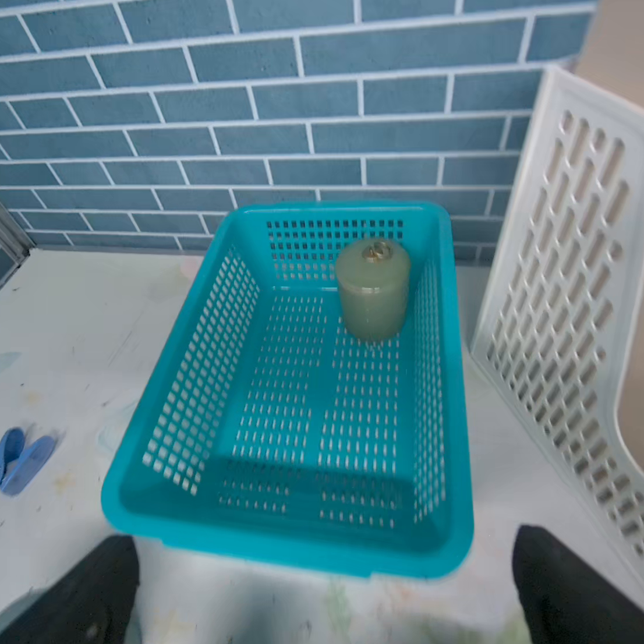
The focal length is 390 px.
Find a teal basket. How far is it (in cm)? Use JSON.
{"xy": [291, 453], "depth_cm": 40.7}
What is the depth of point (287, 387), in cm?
45.9
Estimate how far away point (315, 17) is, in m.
0.403
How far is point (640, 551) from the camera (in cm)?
30.1
